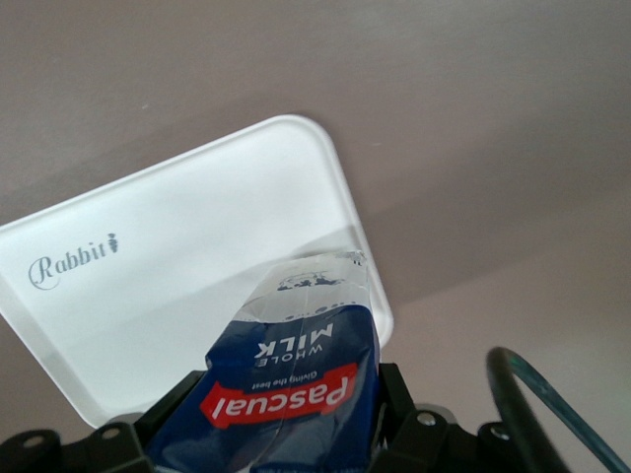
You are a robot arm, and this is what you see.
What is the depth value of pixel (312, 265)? roughly 255 millimetres
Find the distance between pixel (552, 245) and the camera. roughly 324 millimetres
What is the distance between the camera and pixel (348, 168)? roughly 295 millimetres
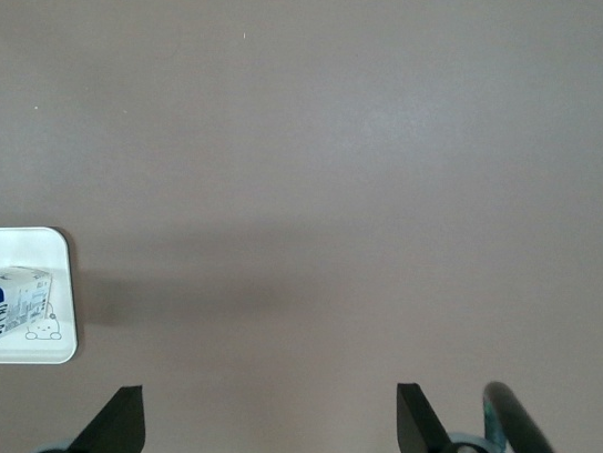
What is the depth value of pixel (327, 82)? roughly 603 millimetres
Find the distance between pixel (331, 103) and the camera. roughly 606 millimetres
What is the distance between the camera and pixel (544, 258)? roughly 620 millimetres
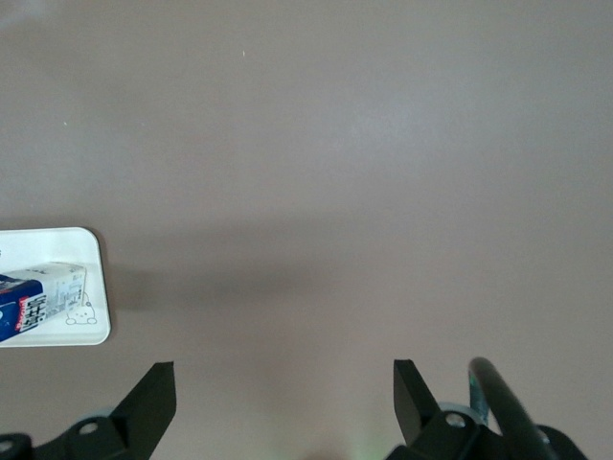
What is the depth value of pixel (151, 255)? roughly 651 millimetres
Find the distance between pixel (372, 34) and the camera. roughly 570 millimetres
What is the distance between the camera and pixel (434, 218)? roughly 614 millimetres
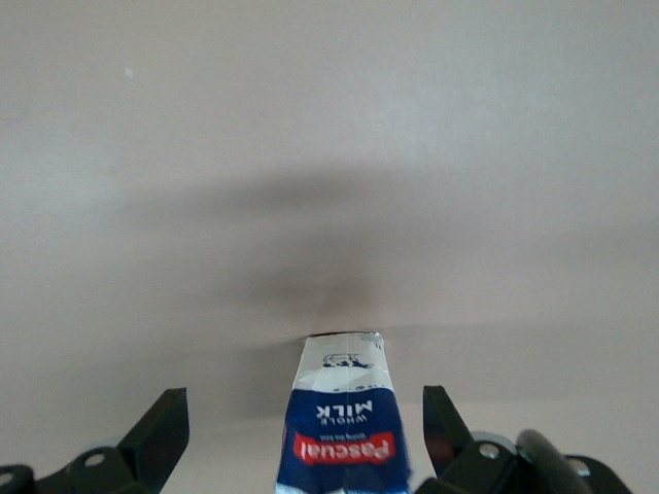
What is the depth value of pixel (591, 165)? roughly 330 millimetres
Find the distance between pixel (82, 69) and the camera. roughly 344 millimetres
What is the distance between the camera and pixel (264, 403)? roughly 404 millimetres
